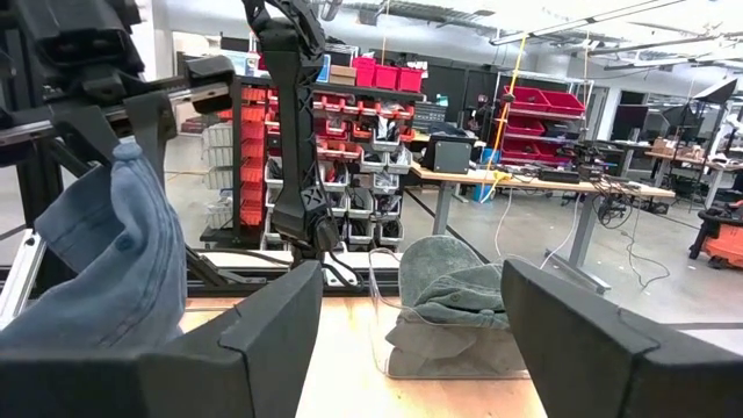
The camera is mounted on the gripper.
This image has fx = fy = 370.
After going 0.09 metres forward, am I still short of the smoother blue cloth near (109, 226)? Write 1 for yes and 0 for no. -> 1
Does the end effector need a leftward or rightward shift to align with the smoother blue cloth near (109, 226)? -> Left.
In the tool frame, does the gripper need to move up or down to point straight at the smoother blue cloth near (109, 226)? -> Down.
